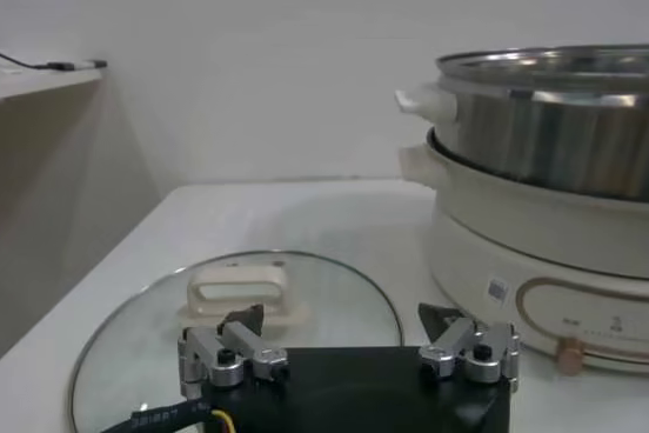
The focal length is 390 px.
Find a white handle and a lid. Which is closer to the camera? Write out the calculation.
White handle: at (236, 279), depth ≈ 32.5 cm
Lid: at (343, 314), depth ≈ 37.5 cm
Comparison: 32.5 < 37.5
Closer to the camera: white handle
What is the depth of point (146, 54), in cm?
62.0
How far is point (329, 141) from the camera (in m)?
0.670
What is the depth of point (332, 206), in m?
0.598
